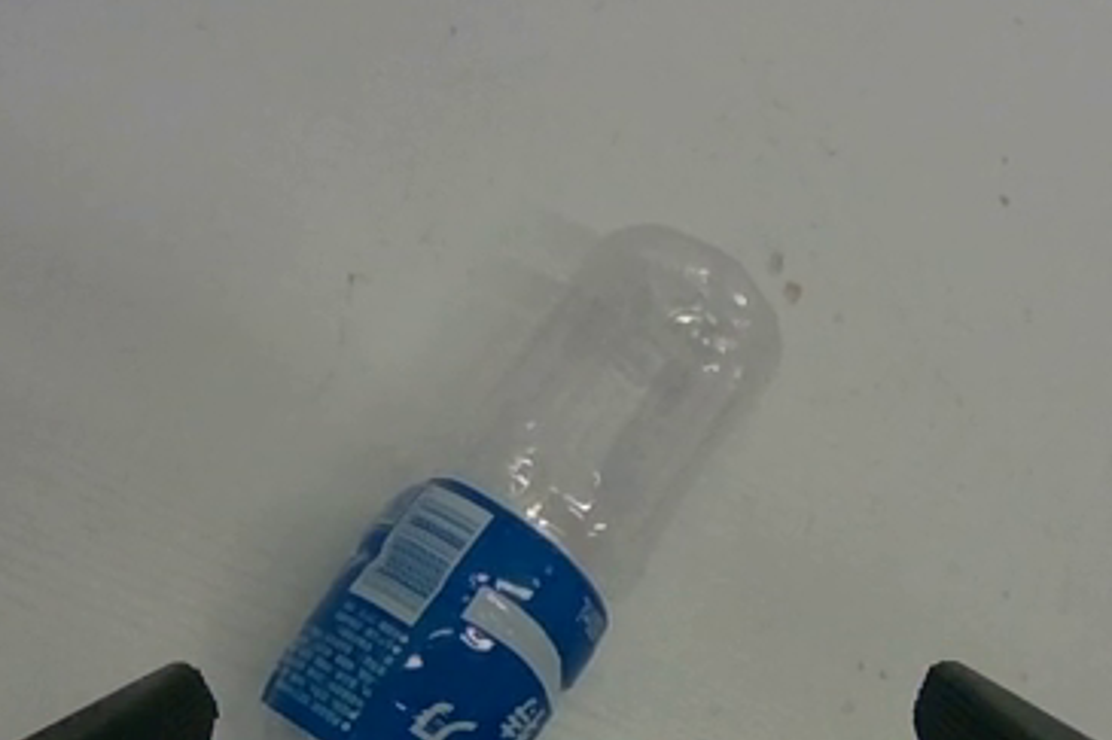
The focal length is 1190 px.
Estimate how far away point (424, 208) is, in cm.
36.1
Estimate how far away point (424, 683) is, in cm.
27.0
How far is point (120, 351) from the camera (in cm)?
32.6
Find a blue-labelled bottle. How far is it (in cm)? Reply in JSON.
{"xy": [443, 650], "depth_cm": 27.2}
